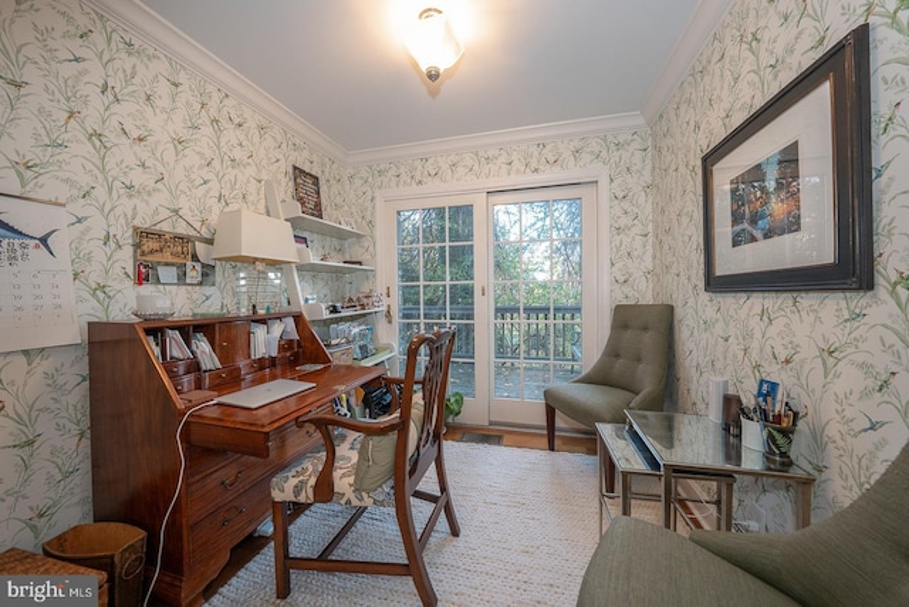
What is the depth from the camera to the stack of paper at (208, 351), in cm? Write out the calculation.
Edges: (194, 332), (214, 370)
Physical span across the line of sight ≈ 19.6 cm
Span in the image = sqrt((214 - 194)^2 + (370 - 332)^2) = 43 px
Focal length ≈ 330 px
Depth = focal length * physical span / span in the image = 330 * 19.6 / 43 = 150.4 cm
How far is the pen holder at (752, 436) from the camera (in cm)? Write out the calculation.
Edges: (752, 420), (752, 450)
Physical span across the line of sight ≈ 10.2 cm
Span in the image = 450 - 420 = 30 px
Depth = focal length * physical span / span in the image = 330 * 10.2 / 30 = 112.2 cm
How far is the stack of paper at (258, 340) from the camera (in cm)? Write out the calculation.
Edges: (258, 323), (258, 358)
Physical span across the line of sight ≈ 19.4 cm
Span in the image = 358 - 323 = 35 px
Depth = focal length * physical span / span in the image = 330 * 19.4 / 35 = 182.9 cm
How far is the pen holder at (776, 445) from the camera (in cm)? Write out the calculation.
Edges: (777, 425), (778, 468)
Physical span across the line of sight ≈ 13.6 cm
Span in the image = sqrt((778 - 777)^2 + (468 - 425)^2) = 43 px
Depth = focal length * physical span / span in the image = 330 * 13.6 / 43 = 104.4 cm
